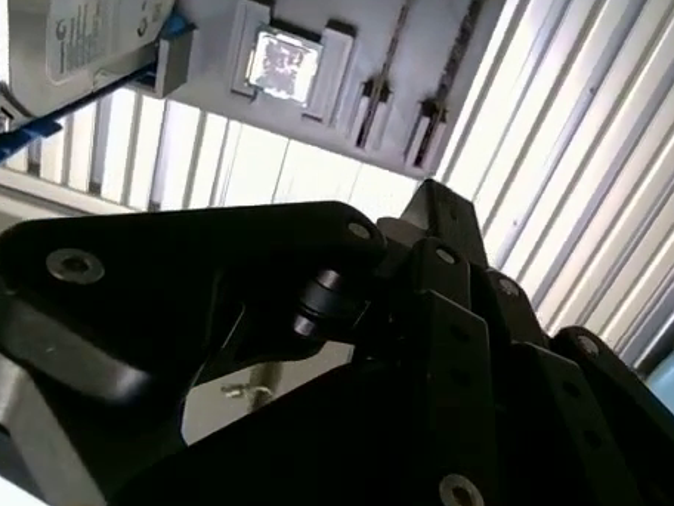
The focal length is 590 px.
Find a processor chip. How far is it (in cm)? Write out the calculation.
Position in the image: (286, 59)
Endpoints: (252, 55), (315, 76)
Span in pixels = √((315 − 252)² + (76 − 55)²) = 66 px
Physical span ≈ 3.7 cm
Distance from the camera = focal length × physical span / span in pixels = 590 × 3.7 / 66 = 33.1 cm
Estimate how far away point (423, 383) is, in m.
0.078
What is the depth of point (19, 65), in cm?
20.6
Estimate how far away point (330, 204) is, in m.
0.116
